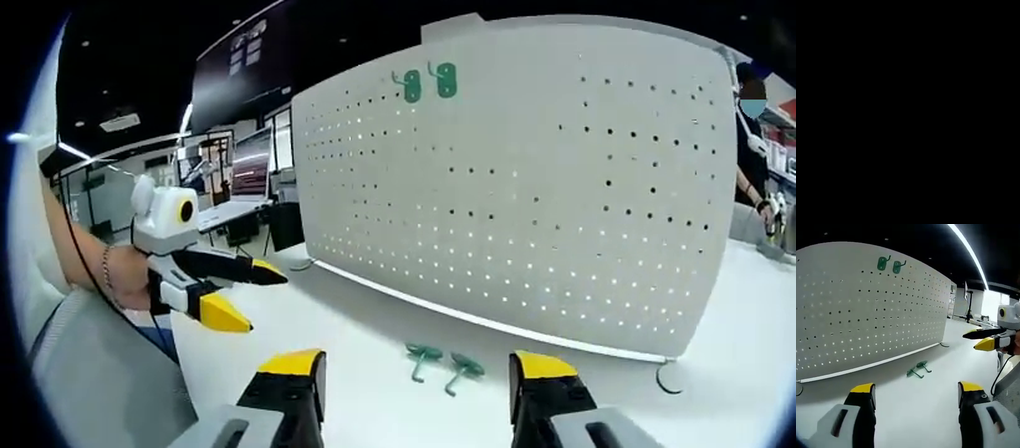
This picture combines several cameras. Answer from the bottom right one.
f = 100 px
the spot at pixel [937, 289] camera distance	15.6 inches
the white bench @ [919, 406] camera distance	7.0 inches
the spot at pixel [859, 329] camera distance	9.7 inches
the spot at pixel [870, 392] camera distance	3.3 inches
